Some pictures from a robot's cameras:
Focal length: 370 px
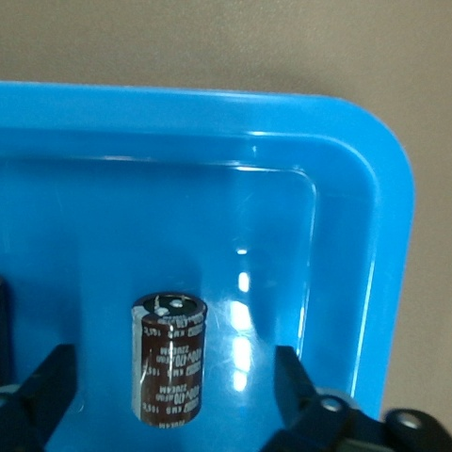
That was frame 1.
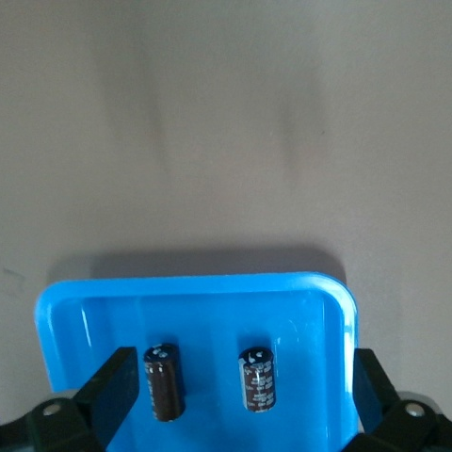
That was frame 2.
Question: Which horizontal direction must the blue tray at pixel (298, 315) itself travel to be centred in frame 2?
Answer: left

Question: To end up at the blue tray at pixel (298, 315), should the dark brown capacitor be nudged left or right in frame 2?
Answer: right

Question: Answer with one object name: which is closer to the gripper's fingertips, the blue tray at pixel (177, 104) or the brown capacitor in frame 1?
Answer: the brown capacitor

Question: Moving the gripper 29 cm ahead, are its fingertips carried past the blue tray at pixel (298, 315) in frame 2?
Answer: yes

